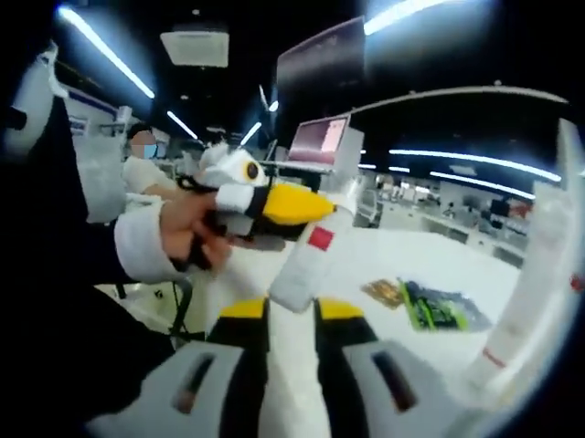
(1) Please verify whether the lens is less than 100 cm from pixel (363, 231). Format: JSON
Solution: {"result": true}
